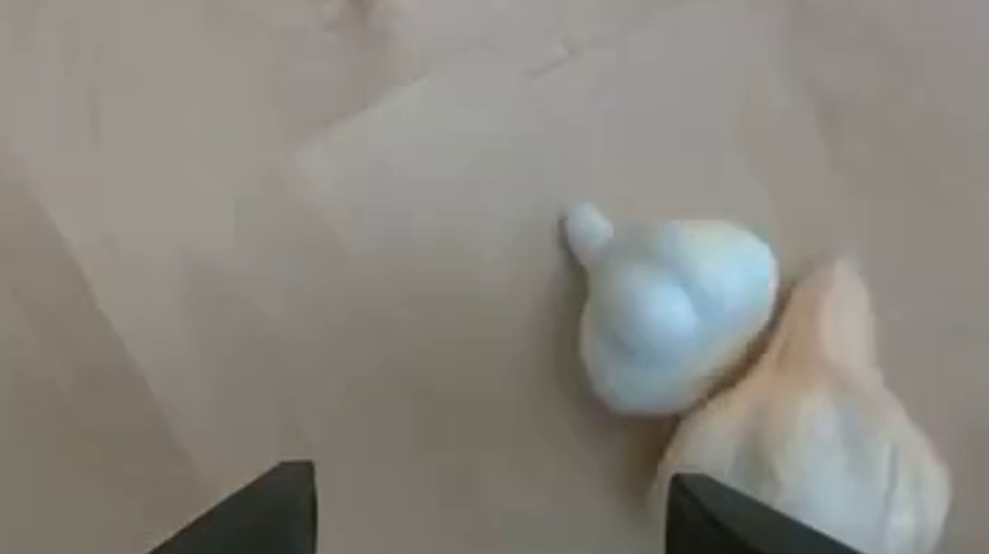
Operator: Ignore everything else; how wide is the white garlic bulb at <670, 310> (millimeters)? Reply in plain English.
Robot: The estimated width of the white garlic bulb at <670, 310> is 31 millimeters.
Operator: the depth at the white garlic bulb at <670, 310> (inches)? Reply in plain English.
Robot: Measured from the camera, the white garlic bulb at <670, 310> is 5.7 inches away.
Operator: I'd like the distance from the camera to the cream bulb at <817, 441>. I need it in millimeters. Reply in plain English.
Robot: The cream bulb at <817, 441> sits 140 millimeters from the camera.
